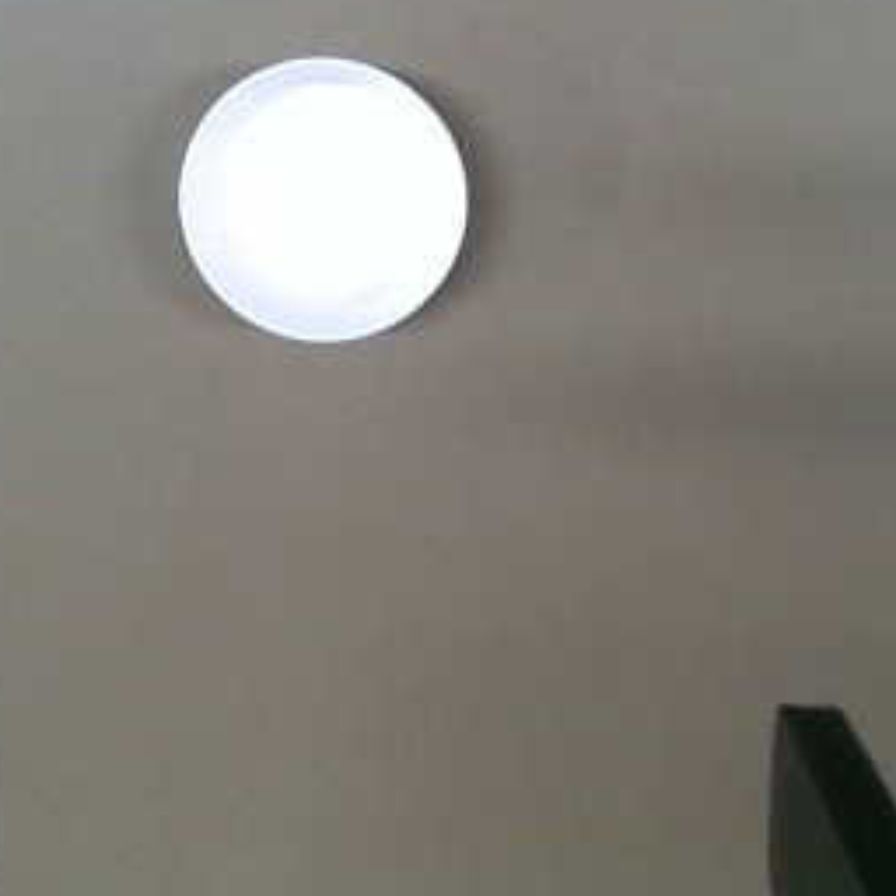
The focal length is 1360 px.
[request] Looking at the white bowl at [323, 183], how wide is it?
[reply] 0.123 metres
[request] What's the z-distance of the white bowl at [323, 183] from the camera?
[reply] 0.601 metres
